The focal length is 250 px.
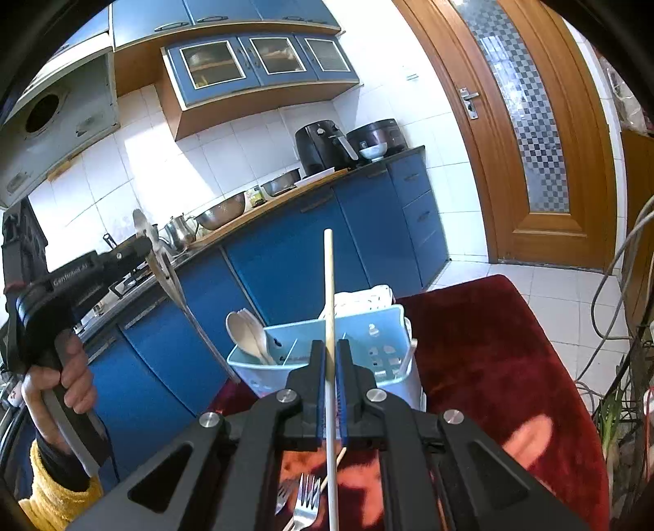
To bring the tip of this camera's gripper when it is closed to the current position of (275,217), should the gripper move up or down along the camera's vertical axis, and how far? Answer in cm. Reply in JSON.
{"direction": "up", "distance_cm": 24.9}

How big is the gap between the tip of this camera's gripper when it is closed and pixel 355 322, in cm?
12.2

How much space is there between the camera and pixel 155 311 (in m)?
0.562

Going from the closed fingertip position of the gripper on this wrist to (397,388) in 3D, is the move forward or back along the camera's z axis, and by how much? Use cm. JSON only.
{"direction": "forward", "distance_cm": 7.0}

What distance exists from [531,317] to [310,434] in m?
0.381

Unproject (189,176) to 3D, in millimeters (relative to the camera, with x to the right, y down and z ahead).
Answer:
(-664, -519, 996)

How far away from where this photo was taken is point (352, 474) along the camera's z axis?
0.696 ft

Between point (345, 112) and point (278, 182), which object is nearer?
point (278, 182)

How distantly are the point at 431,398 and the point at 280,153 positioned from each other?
1405mm

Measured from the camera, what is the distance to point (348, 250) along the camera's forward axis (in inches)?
38.61

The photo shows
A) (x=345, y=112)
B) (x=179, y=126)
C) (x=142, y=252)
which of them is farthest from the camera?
(x=345, y=112)

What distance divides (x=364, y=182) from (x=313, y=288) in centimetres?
50.8

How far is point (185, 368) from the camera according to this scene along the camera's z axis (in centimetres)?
62.3

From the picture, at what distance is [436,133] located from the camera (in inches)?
45.18

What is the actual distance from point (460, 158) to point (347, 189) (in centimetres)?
77.0

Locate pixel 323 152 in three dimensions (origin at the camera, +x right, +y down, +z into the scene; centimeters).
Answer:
(-2.2, -62.6, 108.1)

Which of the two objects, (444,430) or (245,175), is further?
(245,175)

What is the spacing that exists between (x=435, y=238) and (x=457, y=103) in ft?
2.725

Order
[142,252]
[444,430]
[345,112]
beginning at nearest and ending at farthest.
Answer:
[444,430]
[142,252]
[345,112]

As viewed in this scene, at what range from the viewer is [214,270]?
26.17 inches

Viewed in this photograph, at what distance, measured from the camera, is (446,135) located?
1.113m

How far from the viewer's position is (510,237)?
116.5 centimetres

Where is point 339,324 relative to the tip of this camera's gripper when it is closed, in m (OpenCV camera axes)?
(0.011, 0.006, 0.126)

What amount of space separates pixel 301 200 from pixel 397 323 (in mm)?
690

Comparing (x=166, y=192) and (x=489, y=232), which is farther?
(x=489, y=232)

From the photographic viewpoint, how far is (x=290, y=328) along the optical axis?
0.916 ft

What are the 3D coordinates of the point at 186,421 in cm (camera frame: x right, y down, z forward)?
(-45.0, 43.8, 61.9)
